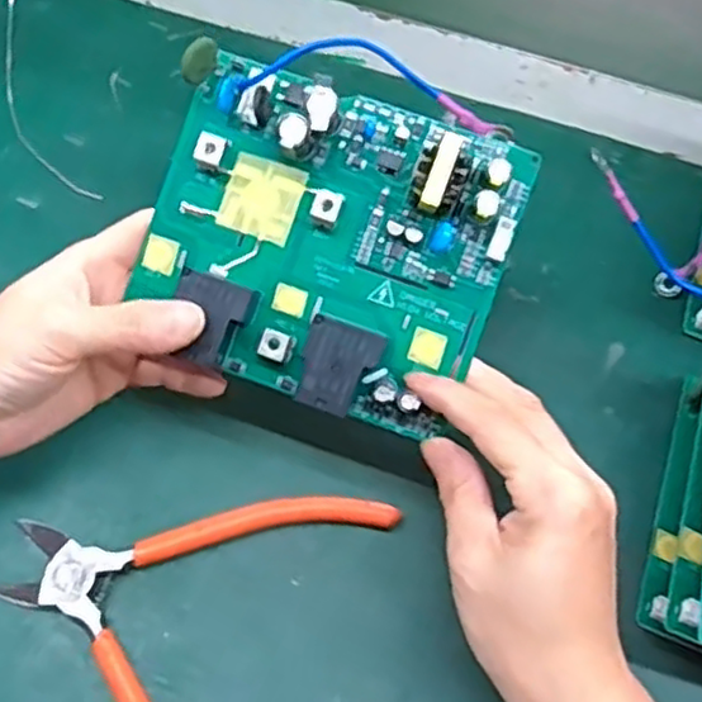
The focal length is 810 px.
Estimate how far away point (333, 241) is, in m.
0.283
